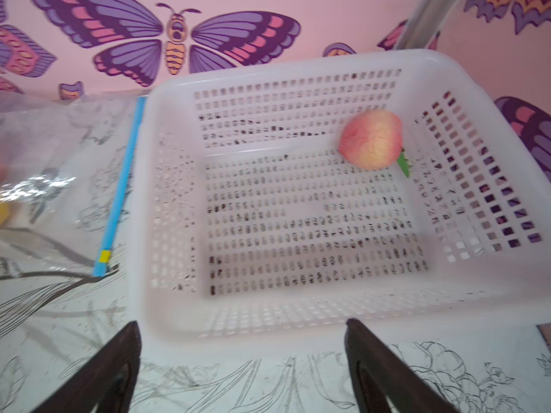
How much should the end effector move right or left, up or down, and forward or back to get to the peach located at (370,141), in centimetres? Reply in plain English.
In the end effector's own frame, reaching the peach located at (370,141) takes a move of 14.8 cm to the right, 2.6 cm up and 21.3 cm forward.
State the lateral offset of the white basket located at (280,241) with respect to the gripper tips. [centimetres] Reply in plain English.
Compared with the fingertips, the white basket sits off to the side by 4.7 cm to the right.
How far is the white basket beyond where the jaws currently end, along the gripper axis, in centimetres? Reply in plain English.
Counting only the direction the gripper points, the white basket is ahead of the jaw tips by 18.0 cm.
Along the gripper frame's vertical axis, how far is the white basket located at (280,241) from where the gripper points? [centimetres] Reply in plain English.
In the tool frame, the vertical correction needed to align with the white basket located at (280,241) is 8.4 cm down.
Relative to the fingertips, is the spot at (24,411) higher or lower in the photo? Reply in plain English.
In the photo, the spot at (24,411) appears lower than the fingertips.
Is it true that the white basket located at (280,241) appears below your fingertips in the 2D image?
No.
